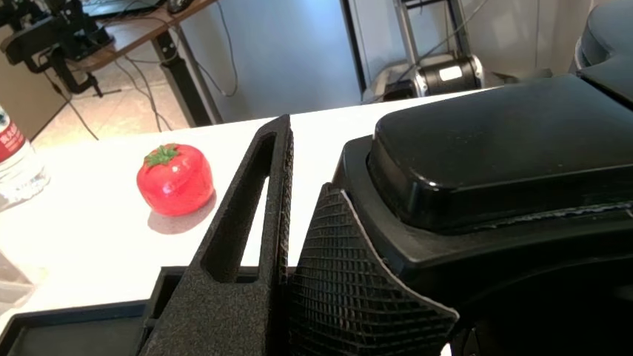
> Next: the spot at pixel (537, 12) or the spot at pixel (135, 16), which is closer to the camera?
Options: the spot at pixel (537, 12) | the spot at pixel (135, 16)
the spot at pixel (135, 16)
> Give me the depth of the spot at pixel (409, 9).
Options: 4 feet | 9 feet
4 feet
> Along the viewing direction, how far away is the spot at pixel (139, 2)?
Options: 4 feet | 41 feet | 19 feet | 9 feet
4 feet
